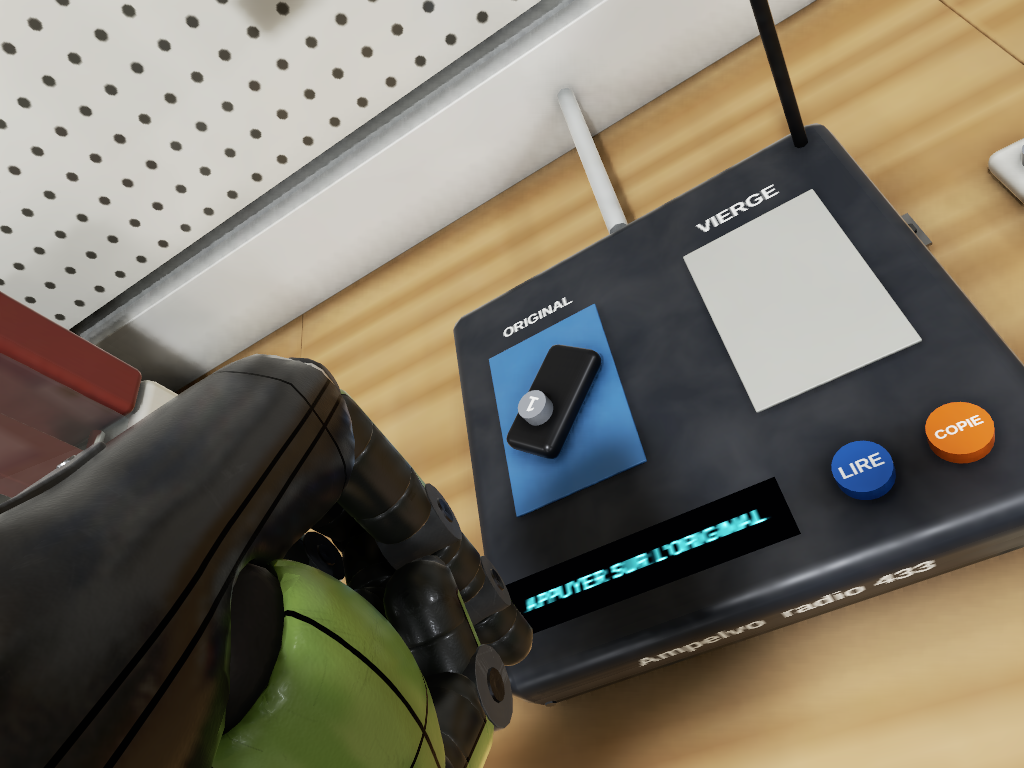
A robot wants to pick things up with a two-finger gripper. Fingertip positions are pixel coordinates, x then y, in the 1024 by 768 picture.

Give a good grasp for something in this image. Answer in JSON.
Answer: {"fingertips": [[516, 394], [598, 419]]}

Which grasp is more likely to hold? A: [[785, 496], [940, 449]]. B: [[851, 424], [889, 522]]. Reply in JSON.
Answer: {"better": "B", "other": "blocked"}

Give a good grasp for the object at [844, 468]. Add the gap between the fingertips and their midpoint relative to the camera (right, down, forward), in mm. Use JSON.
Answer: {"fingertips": [[847, 416], [881, 534]], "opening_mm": 57, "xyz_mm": [153, 39, 307]}

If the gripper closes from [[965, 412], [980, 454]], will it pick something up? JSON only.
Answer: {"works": false, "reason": "too_narrow"}

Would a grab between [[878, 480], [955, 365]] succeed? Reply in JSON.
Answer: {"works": false, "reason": "slips"}

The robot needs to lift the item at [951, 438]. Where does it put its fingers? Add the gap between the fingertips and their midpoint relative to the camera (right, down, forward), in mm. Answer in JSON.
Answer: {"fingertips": [[924, 498], [989, 374]], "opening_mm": 62, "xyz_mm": [187, 21, 295]}

